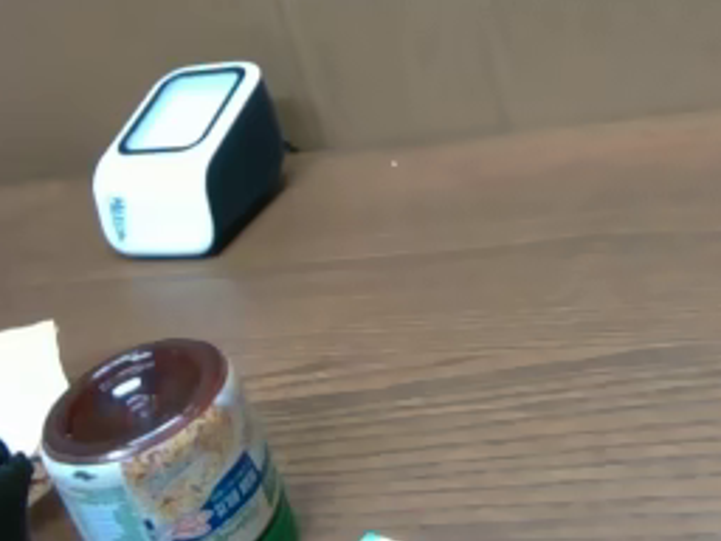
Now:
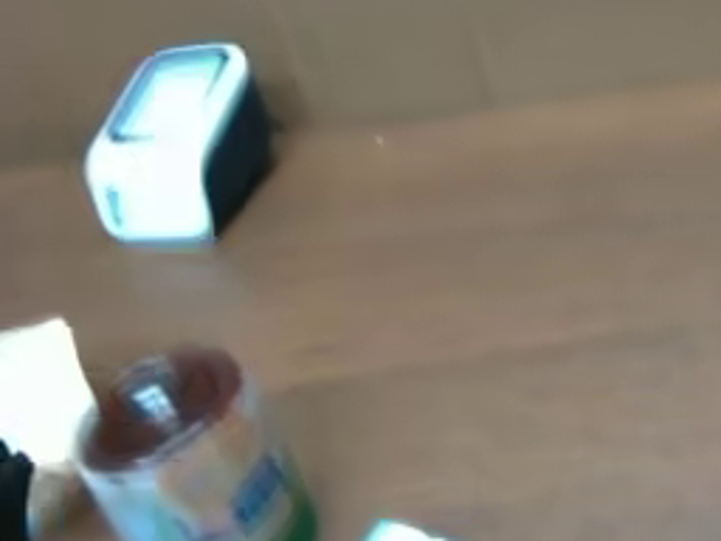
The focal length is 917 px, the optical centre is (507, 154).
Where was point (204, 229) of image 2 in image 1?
[207, 243]
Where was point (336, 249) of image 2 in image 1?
[341, 266]
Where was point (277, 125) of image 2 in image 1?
[290, 146]
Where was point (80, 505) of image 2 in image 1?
[50, 502]
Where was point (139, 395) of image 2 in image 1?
[117, 390]
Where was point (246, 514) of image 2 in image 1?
[221, 518]
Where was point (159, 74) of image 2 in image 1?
[174, 91]
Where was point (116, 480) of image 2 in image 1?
[83, 473]
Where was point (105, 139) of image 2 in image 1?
[115, 151]
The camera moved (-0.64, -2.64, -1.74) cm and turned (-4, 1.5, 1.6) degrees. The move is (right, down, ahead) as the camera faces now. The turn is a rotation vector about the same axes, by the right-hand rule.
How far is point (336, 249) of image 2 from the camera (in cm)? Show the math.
In image 1: (341, 266)
Lens distortion: small
Without the rotation = (341, 266) rotated by (4, -1.5, -1.6) degrees = (319, 207)
Parallax in y = 207 - 249 = -42 px
Pixels from centre = 207 - 154 = 53 px
Depth = (focal length · move down - pixels from centre · move ahead) / parallax = (917 · (-2.64) - 53 · (-1.74)) / (-42) = (-2420.88 - (-92.22)) / (-42) = -2328.66 / (-42) = 55.4 cm
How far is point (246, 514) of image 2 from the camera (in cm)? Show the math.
In image 1: (221, 518)
Lens distortion: small
Without the rotation = (221, 518) rotated by (4, -1.5, -1.6) degrees = (211, 456)
Parallax in y = 456 - 514 = -58 px
Pixels from centre = 456 - 154 = 302 px
Depth = (focal length · move down - pixels from centre · move ahead) / parallax = (917 · (-2.64) - 302 · (-1.74)) / (-58) = (-2420.88 - (-525.48)) / (-58) = -1895.4 / (-58) = 32.7 cm
